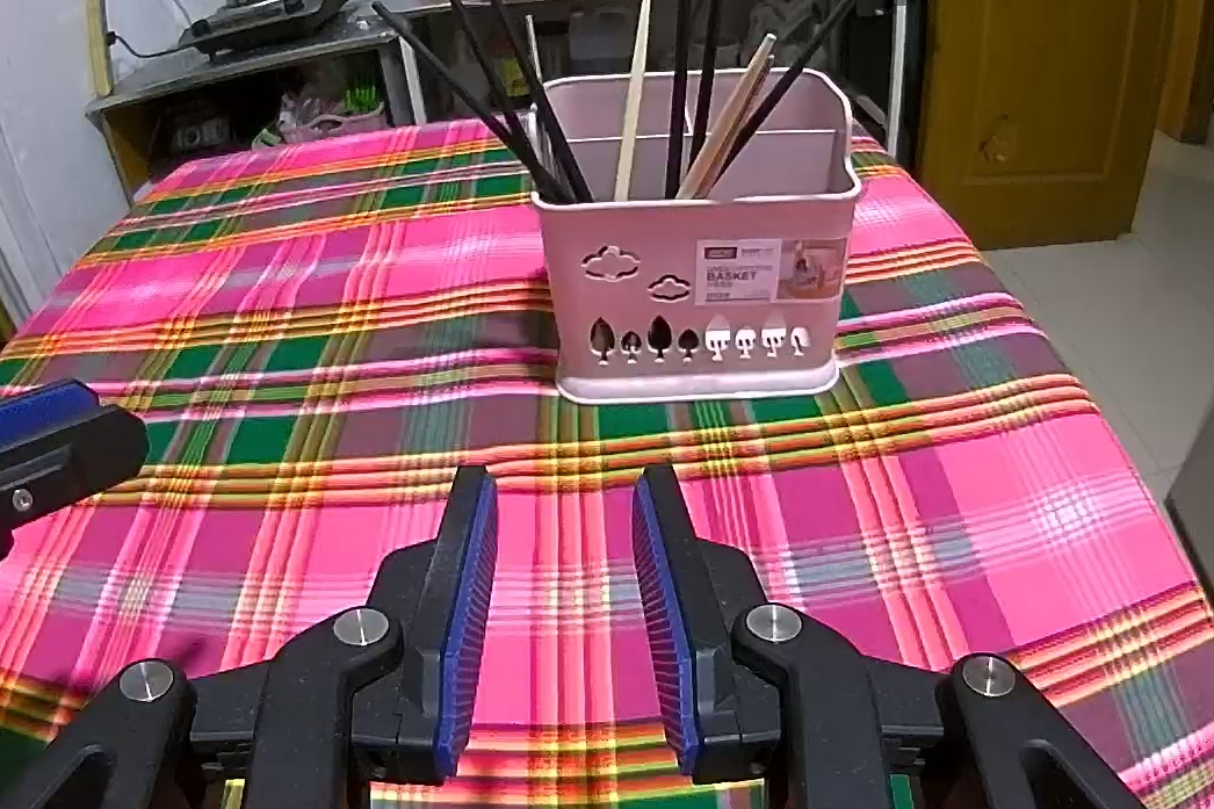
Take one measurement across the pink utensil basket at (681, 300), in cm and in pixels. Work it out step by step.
Real size ≈ 13.9 cm
Edge pixels: (542, 241), (850, 229)
Size in pixels = sqrt((850 - 542)^2 + (241 - 229)^2) = 308 px
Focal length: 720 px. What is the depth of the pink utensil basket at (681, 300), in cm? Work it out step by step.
Depth = focal length * real size / size in pixels = 720 * 13.9 / 308 = 32.5 cm
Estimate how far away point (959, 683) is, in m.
0.064
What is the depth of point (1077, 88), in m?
1.401
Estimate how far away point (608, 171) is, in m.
0.342
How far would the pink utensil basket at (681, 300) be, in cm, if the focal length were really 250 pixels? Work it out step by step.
Depth = focal length * real size / size in pixels = 250 * 13.9 / 308 = 11.3 cm
